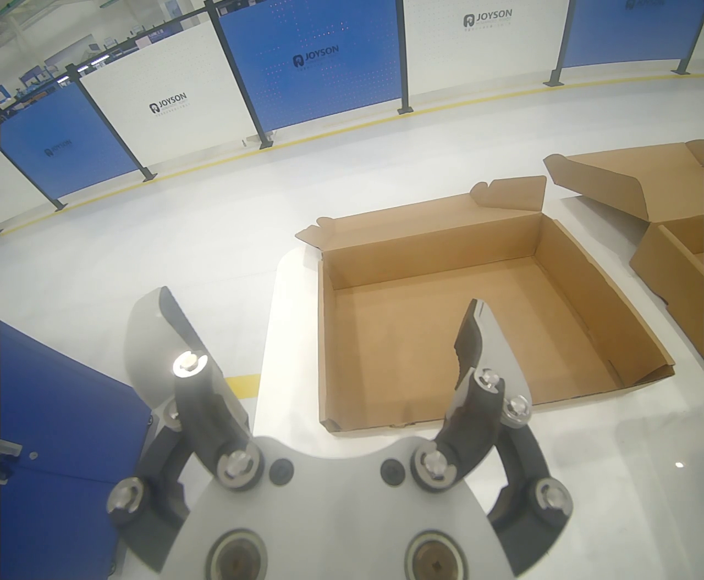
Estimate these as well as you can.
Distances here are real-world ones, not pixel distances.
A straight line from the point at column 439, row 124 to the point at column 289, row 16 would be 1.56 meters long.
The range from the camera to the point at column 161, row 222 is 2.30 meters.
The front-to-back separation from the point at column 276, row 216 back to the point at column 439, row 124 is 0.38 meters.
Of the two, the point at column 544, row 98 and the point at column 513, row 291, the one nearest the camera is the point at column 513, row 291.
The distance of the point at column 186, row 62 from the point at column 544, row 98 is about 3.34 meters.
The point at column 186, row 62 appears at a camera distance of 2.25 meters.
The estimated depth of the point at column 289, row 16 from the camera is 2.03 meters.
